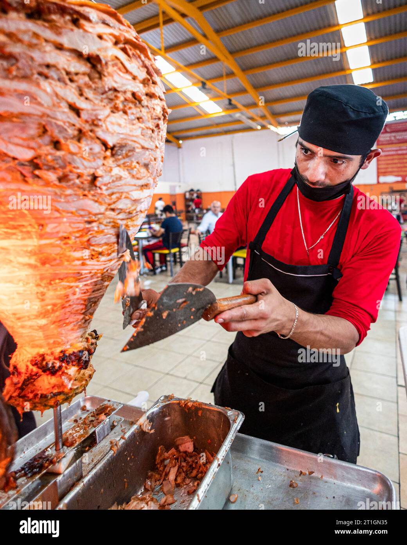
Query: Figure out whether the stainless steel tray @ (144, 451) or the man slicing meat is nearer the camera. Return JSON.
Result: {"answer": "stainless steel tray"}
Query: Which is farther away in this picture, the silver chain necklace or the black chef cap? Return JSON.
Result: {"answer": "silver chain necklace"}
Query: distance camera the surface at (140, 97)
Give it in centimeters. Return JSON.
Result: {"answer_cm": 51}
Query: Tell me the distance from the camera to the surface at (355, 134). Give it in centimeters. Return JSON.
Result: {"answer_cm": 92}
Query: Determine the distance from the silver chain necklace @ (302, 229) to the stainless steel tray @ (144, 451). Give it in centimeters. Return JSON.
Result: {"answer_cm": 70}
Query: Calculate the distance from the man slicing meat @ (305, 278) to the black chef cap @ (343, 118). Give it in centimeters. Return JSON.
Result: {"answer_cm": 41}
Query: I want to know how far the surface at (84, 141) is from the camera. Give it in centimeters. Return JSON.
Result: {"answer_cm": 48}
